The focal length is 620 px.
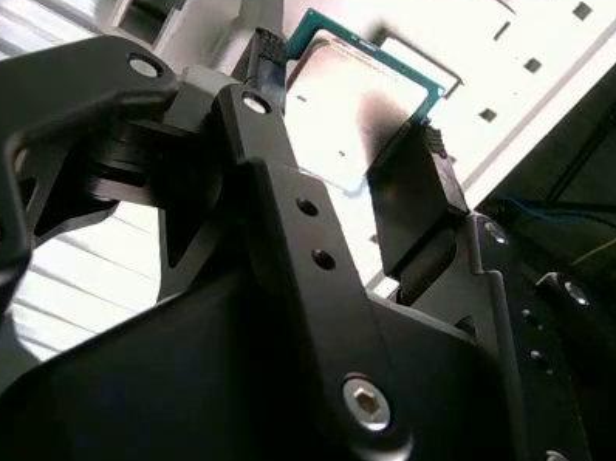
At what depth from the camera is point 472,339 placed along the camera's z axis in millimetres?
99

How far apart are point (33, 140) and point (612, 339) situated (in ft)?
0.35

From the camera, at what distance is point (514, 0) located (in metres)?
0.35

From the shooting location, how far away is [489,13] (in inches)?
13.36

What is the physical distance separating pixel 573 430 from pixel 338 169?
0.09 meters

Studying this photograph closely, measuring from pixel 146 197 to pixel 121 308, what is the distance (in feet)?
1.31

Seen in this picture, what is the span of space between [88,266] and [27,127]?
400mm

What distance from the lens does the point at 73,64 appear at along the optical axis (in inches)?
3.85

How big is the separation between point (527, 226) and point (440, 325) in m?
1.46

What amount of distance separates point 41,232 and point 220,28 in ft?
0.91

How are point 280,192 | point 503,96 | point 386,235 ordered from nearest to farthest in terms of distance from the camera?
point 280,192, point 386,235, point 503,96

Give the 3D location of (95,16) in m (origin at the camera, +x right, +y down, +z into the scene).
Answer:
(-0.122, -0.123, 0.347)

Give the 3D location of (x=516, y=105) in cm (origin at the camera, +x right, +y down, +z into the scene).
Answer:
(13.3, -8.0, 39.3)

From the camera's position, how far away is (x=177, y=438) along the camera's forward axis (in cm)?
6.2

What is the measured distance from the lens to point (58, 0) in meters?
0.34

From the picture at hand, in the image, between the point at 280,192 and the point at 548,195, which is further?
the point at 548,195

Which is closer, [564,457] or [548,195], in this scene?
[564,457]

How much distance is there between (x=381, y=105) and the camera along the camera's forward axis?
0.15 meters

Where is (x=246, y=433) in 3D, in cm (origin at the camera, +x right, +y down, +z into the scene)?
(-0.7, 2.2, 6.6)

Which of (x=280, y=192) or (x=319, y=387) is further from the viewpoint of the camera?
(x=280, y=192)

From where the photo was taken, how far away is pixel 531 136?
405 millimetres

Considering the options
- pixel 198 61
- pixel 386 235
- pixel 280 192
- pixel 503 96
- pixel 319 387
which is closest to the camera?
pixel 319 387

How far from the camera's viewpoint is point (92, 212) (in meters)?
0.11
